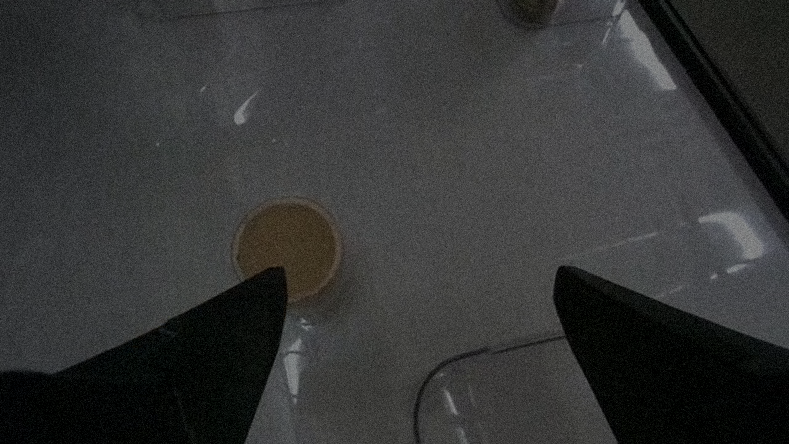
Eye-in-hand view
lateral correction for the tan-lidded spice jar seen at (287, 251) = Left.
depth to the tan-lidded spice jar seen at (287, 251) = 0.215 m.
